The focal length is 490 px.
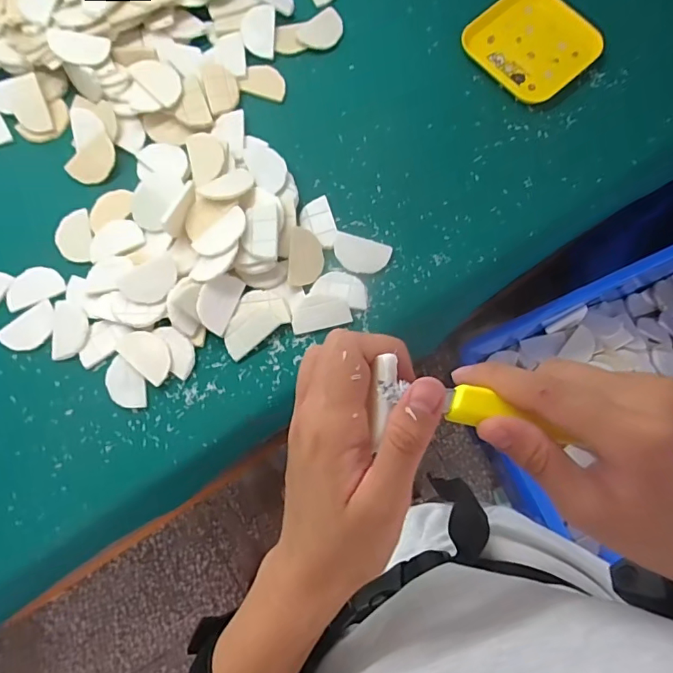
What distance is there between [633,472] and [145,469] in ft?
1.597

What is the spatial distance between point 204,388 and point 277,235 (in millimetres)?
192

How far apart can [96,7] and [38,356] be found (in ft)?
1.394

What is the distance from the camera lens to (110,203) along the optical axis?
61.6cm

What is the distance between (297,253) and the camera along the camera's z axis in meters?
0.582

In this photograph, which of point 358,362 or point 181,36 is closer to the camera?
point 358,362

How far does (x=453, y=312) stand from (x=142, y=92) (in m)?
0.459

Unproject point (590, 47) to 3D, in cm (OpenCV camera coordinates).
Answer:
(31.7, -35.9, 63.0)

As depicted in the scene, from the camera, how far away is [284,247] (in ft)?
1.892

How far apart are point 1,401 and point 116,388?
0.436ft

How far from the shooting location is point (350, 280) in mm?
586

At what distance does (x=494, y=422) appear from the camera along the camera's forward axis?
200mm

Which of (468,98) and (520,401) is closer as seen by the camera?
(520,401)

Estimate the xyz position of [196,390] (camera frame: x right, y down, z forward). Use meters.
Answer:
(-0.158, 0.062, 0.561)

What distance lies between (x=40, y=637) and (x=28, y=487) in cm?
90.4

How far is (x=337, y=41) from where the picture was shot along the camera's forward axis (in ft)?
2.194

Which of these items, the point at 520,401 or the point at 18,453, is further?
the point at 18,453

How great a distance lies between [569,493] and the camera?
195 mm

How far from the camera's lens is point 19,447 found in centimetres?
55.3

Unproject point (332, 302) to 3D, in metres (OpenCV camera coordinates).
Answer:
(-0.004, -0.039, 0.578)

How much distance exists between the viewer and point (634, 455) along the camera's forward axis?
18.0cm

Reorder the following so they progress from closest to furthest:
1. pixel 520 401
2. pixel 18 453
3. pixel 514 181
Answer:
pixel 520 401
pixel 18 453
pixel 514 181

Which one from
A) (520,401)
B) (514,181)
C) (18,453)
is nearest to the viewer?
(520,401)
